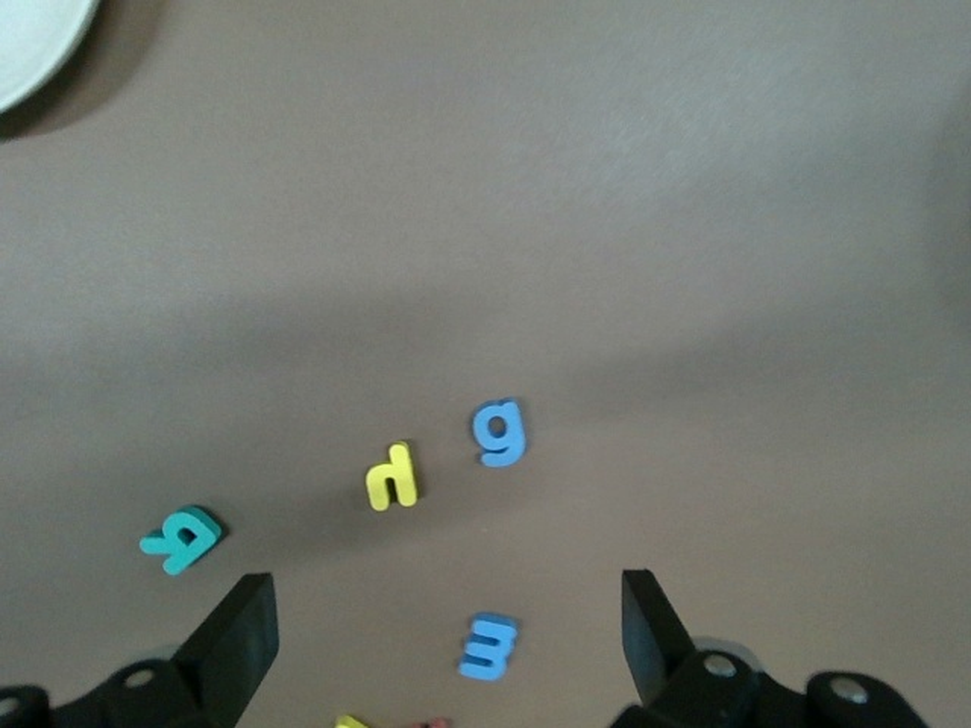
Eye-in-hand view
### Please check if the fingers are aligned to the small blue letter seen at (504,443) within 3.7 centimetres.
Yes

